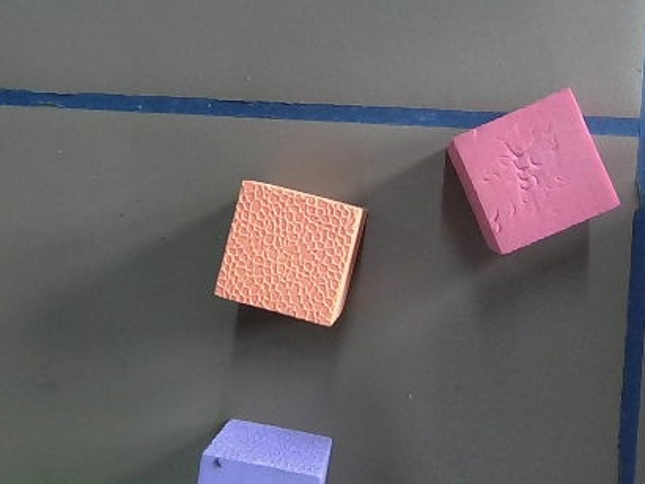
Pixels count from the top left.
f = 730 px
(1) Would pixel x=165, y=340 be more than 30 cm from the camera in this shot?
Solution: Yep
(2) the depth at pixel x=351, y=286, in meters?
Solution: Roughly 0.412 m
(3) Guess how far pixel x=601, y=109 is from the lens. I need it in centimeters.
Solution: Roughly 39.2 cm
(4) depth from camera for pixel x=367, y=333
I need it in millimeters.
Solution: Roughly 413 mm
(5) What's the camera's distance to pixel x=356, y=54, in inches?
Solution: Roughly 16.0 in
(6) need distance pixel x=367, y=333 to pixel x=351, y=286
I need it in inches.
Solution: Roughly 1.1 in
